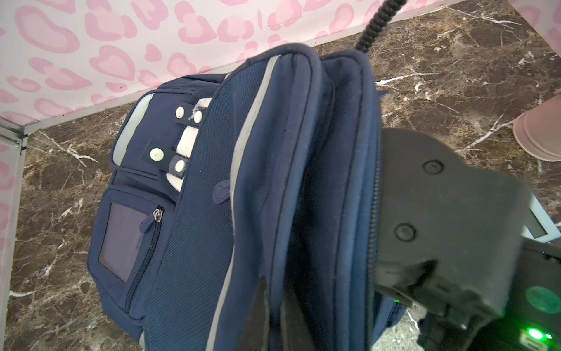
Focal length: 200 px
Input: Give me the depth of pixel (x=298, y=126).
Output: The camera is 8.2 centimetres from pixel (x=298, y=126).
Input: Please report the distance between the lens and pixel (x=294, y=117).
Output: Its depth is about 8.5 centimetres.
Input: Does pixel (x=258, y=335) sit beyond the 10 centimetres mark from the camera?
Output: no
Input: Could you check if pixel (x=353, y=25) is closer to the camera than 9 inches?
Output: no
